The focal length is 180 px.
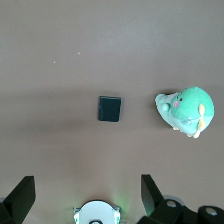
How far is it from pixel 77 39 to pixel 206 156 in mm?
613

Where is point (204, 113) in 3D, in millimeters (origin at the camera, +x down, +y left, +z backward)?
(4, -220, -444)

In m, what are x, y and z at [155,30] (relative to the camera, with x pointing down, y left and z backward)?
(-0.249, -0.132, -0.559)

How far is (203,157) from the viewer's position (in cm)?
68.9

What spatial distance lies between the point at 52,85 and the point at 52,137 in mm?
183

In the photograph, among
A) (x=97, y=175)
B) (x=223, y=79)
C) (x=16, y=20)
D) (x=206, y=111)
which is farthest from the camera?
(x=97, y=175)

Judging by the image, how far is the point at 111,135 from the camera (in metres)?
0.645

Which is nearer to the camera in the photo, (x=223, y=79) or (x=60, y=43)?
(x=60, y=43)

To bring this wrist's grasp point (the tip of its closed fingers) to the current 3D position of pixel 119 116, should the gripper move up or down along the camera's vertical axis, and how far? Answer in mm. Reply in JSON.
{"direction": "up", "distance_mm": 47}

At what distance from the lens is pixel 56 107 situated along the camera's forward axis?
60.6cm

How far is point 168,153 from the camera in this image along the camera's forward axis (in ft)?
2.219

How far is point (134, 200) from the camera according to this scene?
725 mm

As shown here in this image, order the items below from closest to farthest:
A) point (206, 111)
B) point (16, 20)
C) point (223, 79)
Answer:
point (206, 111) → point (16, 20) → point (223, 79)

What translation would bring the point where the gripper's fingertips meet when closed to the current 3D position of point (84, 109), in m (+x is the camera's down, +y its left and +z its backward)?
(-0.069, 0.074, -0.451)

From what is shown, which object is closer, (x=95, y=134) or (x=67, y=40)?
(x=67, y=40)

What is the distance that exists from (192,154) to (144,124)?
220 millimetres

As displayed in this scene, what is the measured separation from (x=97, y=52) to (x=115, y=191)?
528 mm

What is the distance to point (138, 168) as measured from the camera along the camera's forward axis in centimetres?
68.7

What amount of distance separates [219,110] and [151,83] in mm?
256

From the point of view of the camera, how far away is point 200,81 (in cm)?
61.0

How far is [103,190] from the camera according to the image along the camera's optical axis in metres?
0.707

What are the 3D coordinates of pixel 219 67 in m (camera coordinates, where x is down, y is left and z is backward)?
(-0.142, -0.344, -0.601)

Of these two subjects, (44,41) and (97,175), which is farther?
(97,175)

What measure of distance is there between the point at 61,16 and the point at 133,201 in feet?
2.353

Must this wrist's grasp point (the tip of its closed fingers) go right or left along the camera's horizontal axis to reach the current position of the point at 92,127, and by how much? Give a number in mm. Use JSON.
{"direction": "left", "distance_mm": 49}

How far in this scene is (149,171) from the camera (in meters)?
0.693

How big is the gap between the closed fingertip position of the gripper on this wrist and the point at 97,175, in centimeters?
55.7
